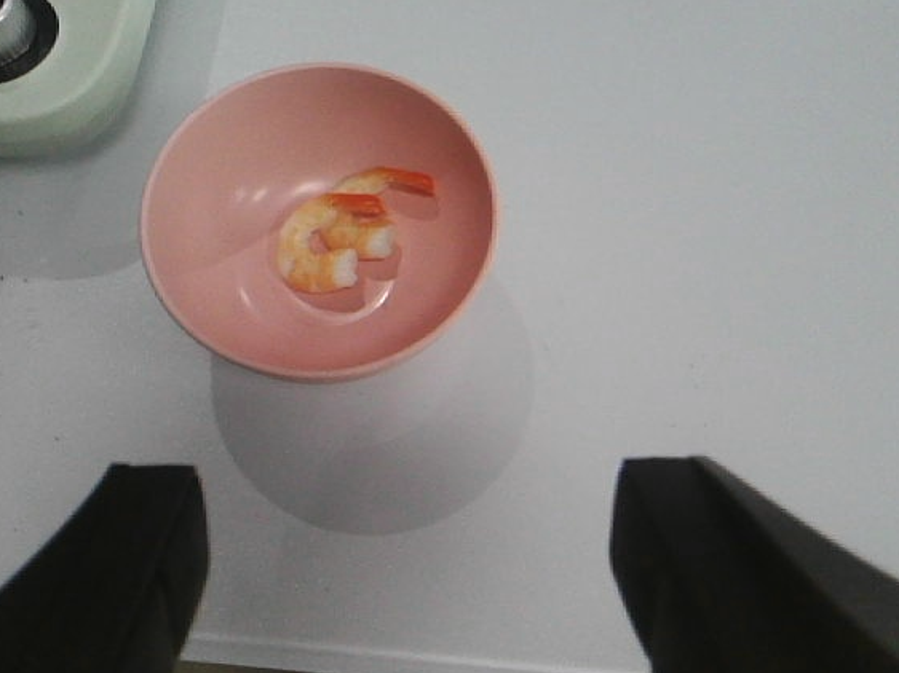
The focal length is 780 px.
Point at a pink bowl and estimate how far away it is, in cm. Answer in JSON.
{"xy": [293, 129], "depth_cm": 33.4}
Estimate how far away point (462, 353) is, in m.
0.334
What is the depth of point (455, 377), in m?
0.330
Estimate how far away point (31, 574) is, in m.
0.086
